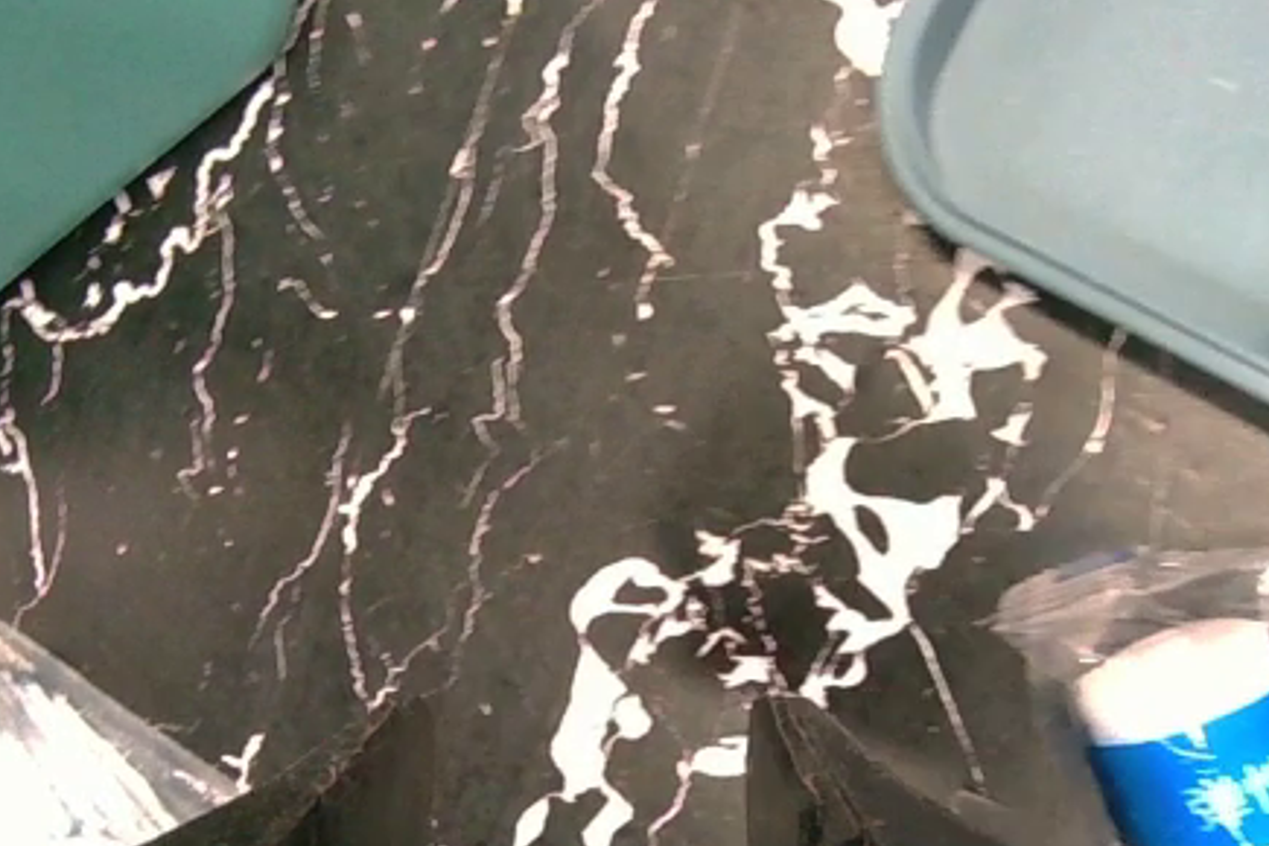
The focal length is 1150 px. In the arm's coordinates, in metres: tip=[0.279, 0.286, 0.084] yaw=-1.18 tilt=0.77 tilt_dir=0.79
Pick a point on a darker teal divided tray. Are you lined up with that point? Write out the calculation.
Darker teal divided tray: at (1252, 115)
Where the gripper would land, going straight down: (724, 614)
Offset right in the image: about 0.081 m
Offset up in the image: about 0.083 m
Image right, in the arm's axes = (cos(yaw), sin(yaw)) = (cos(-1.18), sin(-1.18)) = (0.381, -0.925)
Image up, in the arm's axes = (-sin(yaw), cos(yaw)) = (0.925, 0.381)
Move = offset right * image right + offset up * image up = 0.081 * (0.381, -0.925) + 0.083 * (0.925, 0.381) = (0.108, -0.043) m
Goal = tip + move = (0.279, 0.286) + (0.108, -0.043) = (0.387, 0.243) m
Distance to move = sqrt(0.108^2 + (-0.043)^2) = 0.116 m
Lined up (within 0.02 m)? 0.116 >= 0.02, so no
